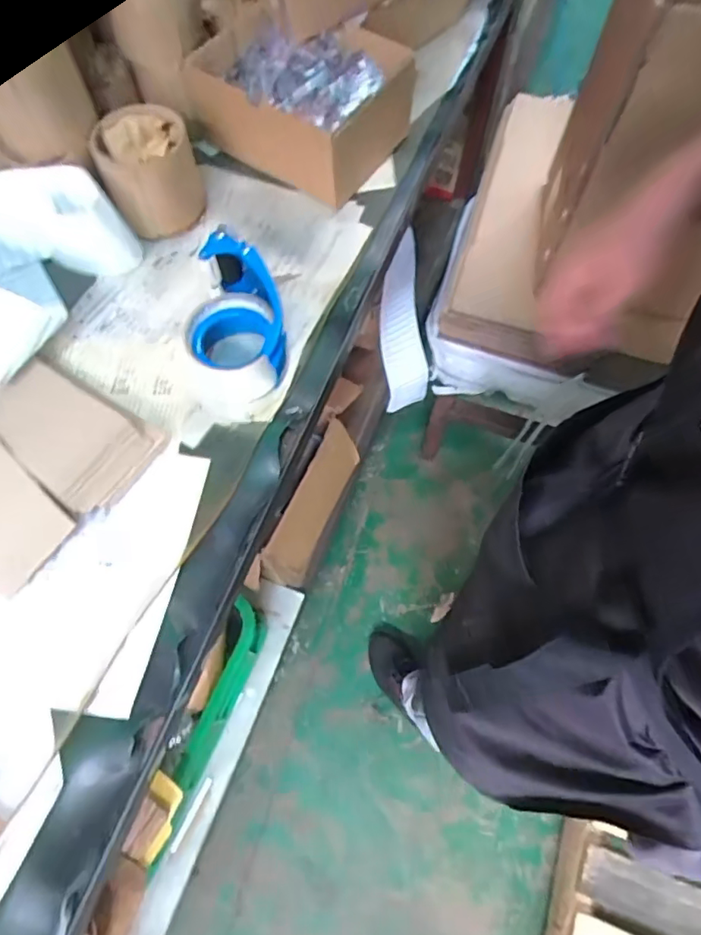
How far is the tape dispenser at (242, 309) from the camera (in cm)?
51.5
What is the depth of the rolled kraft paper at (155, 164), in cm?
57.2
